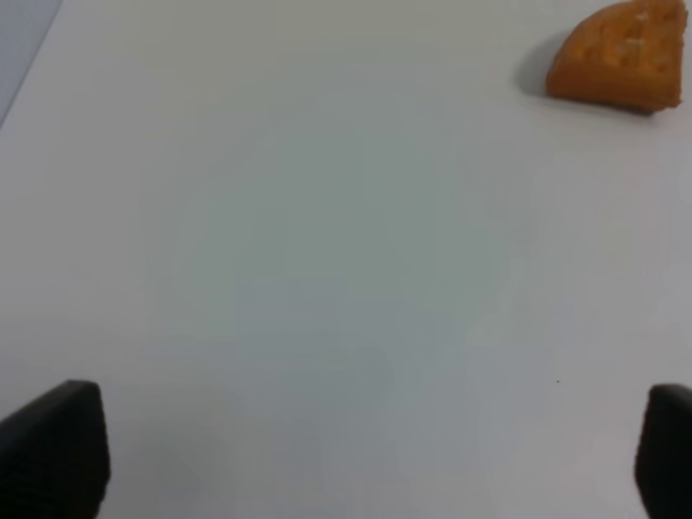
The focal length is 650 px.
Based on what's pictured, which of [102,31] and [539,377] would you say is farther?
[102,31]

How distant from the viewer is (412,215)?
0.427m

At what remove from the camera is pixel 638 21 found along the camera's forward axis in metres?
0.438

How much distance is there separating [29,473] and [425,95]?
43.0cm

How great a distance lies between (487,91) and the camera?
0.488 m

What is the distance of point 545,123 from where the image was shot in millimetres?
470

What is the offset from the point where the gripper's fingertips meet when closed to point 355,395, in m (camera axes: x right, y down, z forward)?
(-0.001, 0.043, 0.240)

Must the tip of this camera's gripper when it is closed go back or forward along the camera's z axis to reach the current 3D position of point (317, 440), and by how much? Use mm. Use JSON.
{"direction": "forward", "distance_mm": 227}

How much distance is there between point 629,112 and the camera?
476 millimetres

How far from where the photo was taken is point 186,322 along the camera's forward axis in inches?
15.26

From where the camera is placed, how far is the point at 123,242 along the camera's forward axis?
16.37 inches

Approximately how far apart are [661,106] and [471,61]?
0.139 meters

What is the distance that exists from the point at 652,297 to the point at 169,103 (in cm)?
34.9

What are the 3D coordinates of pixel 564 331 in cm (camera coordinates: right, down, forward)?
(12.4, 4.0, 38.2)

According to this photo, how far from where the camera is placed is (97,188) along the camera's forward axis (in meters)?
0.437

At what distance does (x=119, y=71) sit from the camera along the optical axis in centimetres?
49.1

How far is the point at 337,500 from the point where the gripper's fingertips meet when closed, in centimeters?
22.9

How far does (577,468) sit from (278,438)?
15.7cm

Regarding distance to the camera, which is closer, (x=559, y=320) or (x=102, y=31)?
(x=559, y=320)

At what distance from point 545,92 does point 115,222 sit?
0.317 metres

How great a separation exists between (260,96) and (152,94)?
0.077 m

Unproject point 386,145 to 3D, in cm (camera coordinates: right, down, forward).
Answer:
(2.4, -8.2, 45.8)

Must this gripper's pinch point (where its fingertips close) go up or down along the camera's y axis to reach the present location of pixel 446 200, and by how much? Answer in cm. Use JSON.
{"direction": "up", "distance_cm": 7.1}

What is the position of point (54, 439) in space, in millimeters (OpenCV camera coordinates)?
(-46, 27, 103)
